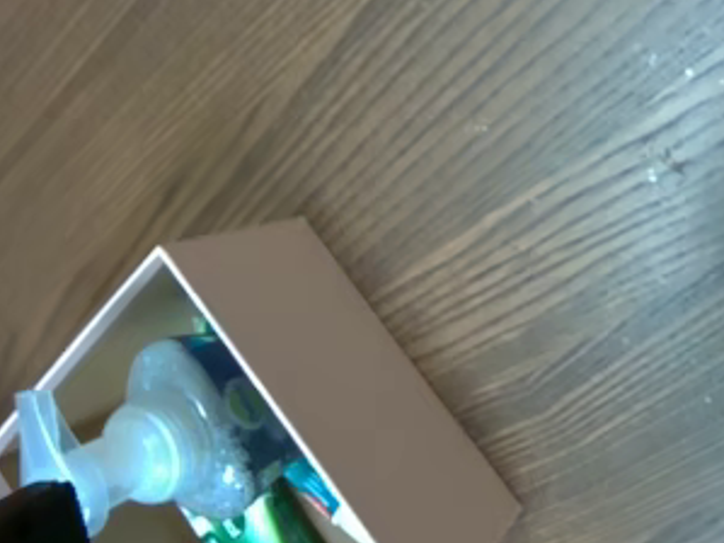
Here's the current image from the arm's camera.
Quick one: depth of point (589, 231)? 34.1 cm.
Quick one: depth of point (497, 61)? 34.9 cm.
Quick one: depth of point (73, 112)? 49.1 cm.
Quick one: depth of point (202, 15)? 43.0 cm.
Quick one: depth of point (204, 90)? 43.8 cm.
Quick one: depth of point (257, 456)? 34.4 cm.
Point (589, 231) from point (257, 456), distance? 17.4 cm.
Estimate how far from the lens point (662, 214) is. 32.4 cm.
